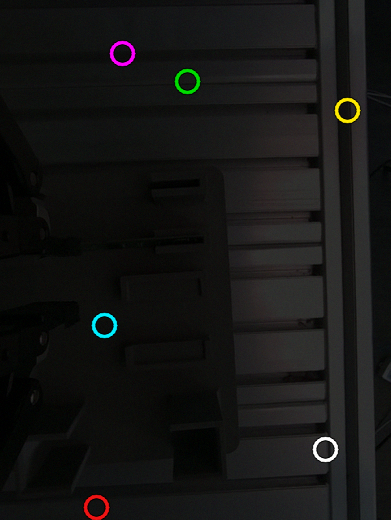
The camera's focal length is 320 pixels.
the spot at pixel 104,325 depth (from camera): 225 mm
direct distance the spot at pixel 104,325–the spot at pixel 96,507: 137 mm
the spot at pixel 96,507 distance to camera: 235 mm
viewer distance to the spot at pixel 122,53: 229 mm
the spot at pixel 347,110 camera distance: 235 mm
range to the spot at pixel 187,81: 232 mm
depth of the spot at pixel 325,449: 240 mm
